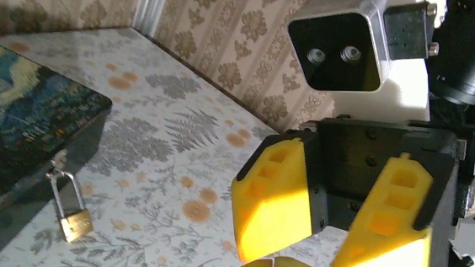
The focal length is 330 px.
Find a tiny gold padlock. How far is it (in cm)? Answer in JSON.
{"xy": [77, 224], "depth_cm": 34.5}
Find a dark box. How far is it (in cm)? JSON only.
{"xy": [49, 114], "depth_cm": 34.9}
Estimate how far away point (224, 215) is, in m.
0.487
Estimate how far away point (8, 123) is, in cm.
31.6
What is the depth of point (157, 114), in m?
0.592
